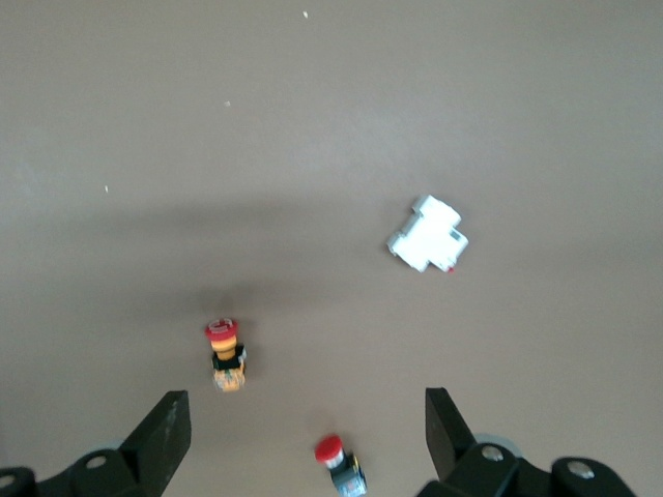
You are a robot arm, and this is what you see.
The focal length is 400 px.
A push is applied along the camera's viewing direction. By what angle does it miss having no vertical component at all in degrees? Approximately 80°.
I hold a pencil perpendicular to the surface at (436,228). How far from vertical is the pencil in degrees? Approximately 1°.
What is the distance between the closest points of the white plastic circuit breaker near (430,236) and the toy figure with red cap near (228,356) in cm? Approximately 19.5 cm.
